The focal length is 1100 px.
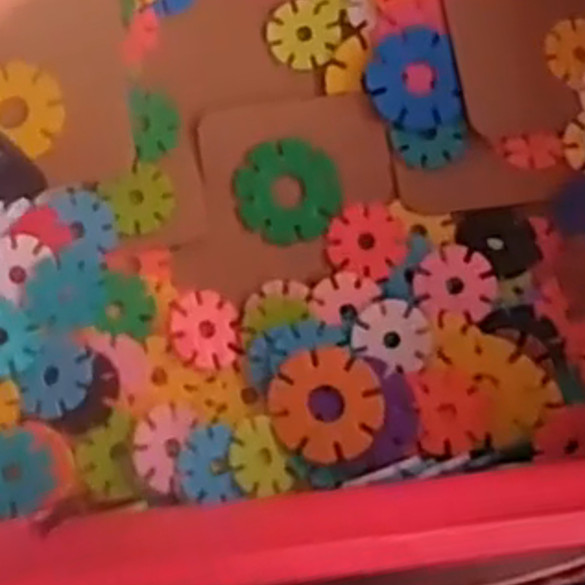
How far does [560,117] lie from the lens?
466 mm

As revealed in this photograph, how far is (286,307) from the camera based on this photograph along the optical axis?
448 millimetres

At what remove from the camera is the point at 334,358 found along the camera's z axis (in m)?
0.44

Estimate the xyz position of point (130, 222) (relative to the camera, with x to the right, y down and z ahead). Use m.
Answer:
(-0.066, -0.028, 0.445)

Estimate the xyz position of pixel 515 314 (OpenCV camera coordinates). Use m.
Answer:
(0.086, 0.008, 0.449)

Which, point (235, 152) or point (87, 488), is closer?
point (87, 488)

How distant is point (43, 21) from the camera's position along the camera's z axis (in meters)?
0.43

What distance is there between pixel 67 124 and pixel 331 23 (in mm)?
122

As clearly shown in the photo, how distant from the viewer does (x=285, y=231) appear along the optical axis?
1.502ft

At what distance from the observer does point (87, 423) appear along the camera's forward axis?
416mm

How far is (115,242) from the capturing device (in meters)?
0.44

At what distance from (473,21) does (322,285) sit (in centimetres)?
12.8

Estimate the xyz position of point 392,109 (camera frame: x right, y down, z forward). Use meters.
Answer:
(0.041, -0.076, 0.460)

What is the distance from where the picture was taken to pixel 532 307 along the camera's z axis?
449 millimetres

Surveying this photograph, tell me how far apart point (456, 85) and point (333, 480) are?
0.546ft

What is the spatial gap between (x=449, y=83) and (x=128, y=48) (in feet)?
0.44

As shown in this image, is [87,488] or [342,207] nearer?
[87,488]

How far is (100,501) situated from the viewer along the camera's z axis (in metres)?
0.42

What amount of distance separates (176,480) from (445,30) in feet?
0.70

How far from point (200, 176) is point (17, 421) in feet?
0.40
